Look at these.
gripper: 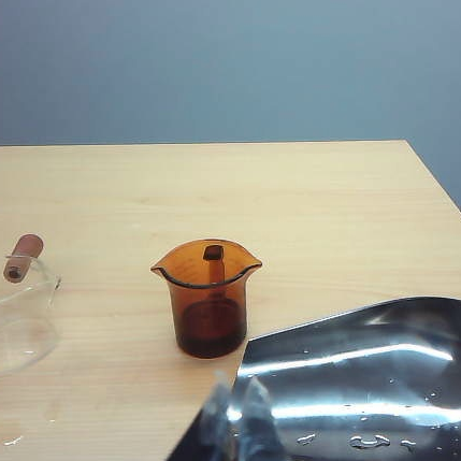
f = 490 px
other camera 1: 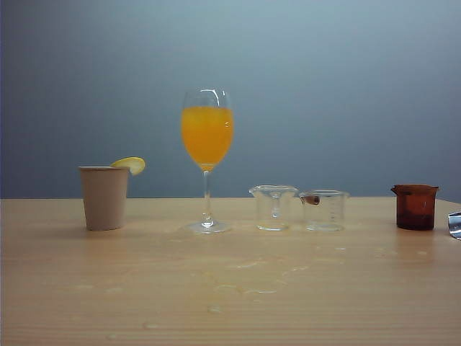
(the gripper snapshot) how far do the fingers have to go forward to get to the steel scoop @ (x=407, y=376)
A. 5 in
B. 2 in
A. 5 in
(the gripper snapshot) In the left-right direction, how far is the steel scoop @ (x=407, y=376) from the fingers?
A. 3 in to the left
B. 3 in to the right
B. 3 in to the right
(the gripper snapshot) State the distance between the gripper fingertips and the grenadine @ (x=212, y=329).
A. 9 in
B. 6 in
A. 9 in
